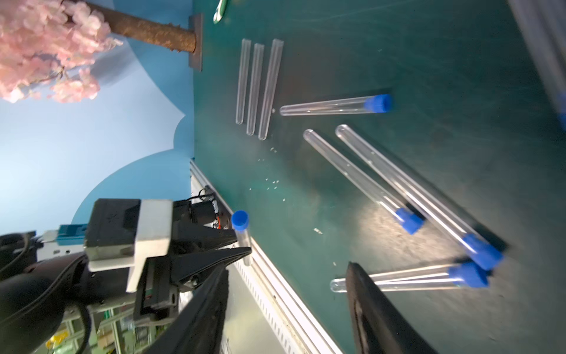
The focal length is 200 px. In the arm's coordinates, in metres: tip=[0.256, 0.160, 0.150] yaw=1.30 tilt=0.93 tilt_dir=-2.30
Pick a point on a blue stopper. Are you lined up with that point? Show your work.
Blue stopper: at (486, 256)
Going straight down, the gripper lands at: (399, 216)
Error right in the image ≈ 0.056 m
Error up in the image ≈ -0.011 m
Image right, in the arm's axes = (cos(yaw), sin(yaw)) = (cos(1.30), sin(1.30)) = (0.267, 0.964)
Image up, in the arm's axes = (-sin(yaw), cos(yaw)) = (-0.964, 0.267)
Move = error right · image right + error up · image up = 0.056 · (0.267, 0.964) + (-0.011) · (-0.964, 0.267) = (0.026, 0.051) m
Goal = tip + move = (0.256, 0.160) + (0.026, 0.051) = (0.282, 0.211) m
Distance to move = √(0.026² + 0.051²) = 0.057 m
Lined up (within 0.02 m)? 0.057 ≥ 0.02, so no
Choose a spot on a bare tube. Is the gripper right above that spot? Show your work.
Bare tube: at (278, 43)
Going straight down, the gripper lands at: (399, 216)
Error right in the image ≈ -0.185 m
Error up in the image ≈ 0.202 m
Image right, in the arm's axes = (cos(yaw), sin(yaw)) = (cos(1.30), sin(1.30)) = (0.267, 0.964)
Image up, in the arm's axes = (-sin(yaw), cos(yaw)) = (-0.964, 0.267)
Move = error right · image right + error up · image up = -0.185 · (0.267, 0.964) + 0.202 · (-0.964, 0.267) = (-0.244, -0.124) m
Goal = tip + move = (0.256, 0.160) + (-0.244, -0.124) = (0.012, 0.036) m
Distance to move = √((-0.244)² + (-0.124)²) = 0.274 m
Lined up (within 0.02 m)? 0.274 ≥ 0.02, so no
